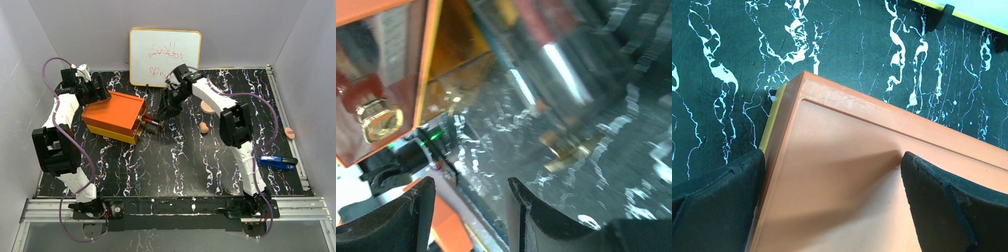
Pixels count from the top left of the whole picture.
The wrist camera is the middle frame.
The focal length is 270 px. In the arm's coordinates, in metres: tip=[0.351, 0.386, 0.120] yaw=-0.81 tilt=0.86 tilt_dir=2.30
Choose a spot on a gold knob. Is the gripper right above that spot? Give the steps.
Gold knob: at (380, 121)
Going straight down, the gripper lands at: (572, 109)
Gap right in the picture ≈ -0.063 m
Gap up in the picture ≈ 0.013 m, ignoring height (the point only appears below the landing spot because of the viewpoint)
Picture right, in the arm's axes = (cos(yaw), sin(yaw)) = (cos(-0.81), sin(-0.81)) = (0.689, -0.724)
Picture up, in the arm's axes = (-sin(yaw), cos(yaw)) = (0.724, 0.689)
Move = gap right × picture right + gap up × picture up = -0.063 × (0.689, -0.724) + 0.013 × (0.724, 0.689) = (-0.034, 0.055) m
New position = tip + move = (0.351, 0.386) + (-0.034, 0.055) = (0.317, 0.441) m
Distance to move = √((-0.034)² + 0.055²) = 0.065 m
Lined up (within 0.02 m)? 0.065 ≥ 0.02, so no
